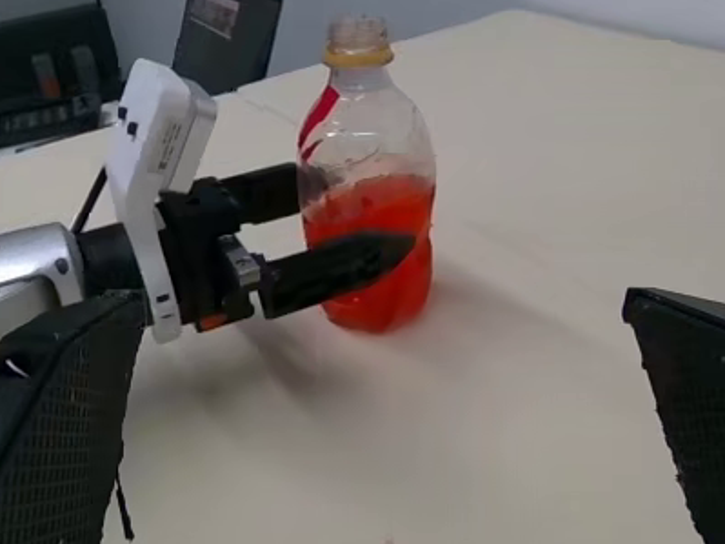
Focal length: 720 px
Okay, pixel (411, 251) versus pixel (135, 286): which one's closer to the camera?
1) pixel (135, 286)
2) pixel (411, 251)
1) pixel (135, 286)
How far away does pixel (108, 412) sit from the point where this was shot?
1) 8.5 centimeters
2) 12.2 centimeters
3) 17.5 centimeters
1) 8.5 centimeters
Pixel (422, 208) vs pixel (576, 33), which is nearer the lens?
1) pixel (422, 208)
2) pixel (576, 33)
1) pixel (422, 208)
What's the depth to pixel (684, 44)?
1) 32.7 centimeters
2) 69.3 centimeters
2) 69.3 centimeters
